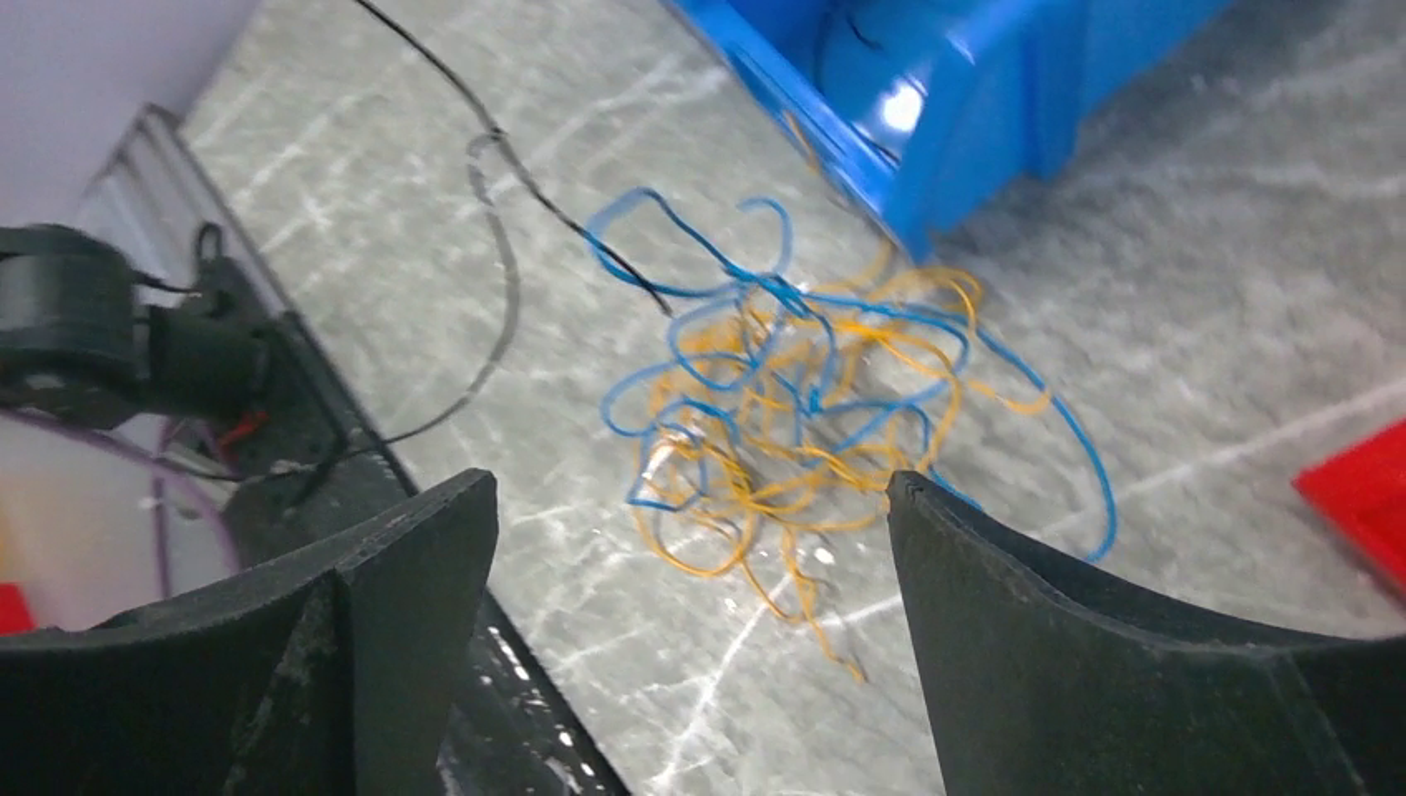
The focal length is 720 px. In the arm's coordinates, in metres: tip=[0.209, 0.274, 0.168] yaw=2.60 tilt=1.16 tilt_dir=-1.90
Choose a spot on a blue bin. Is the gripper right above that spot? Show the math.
Blue bin: at (934, 92)
Going straight down, the gripper lands at: (869, 525)
Error right in the image ≈ 0.050 m
Error up in the image ≈ 0.112 m
Image right, in the arm's axes = (cos(yaw), sin(yaw)) = (cos(2.60), sin(2.60)) = (-0.857, 0.516)
Image up, in the arm's axes = (-sin(yaw), cos(yaw)) = (-0.516, -0.857)
Move = error right × image right + error up × image up = 0.050 × (-0.857, 0.516) + 0.112 × (-0.516, -0.857) = (-0.101, -0.070) m
Goal = tip + move = (0.209, 0.274) + (-0.101, -0.070) = (0.108, 0.204) m
Distance to move = √((-0.101)² + (-0.070)²) = 0.123 m
Lined up (within 0.02 m)? 0.123 ≥ 0.02, so no
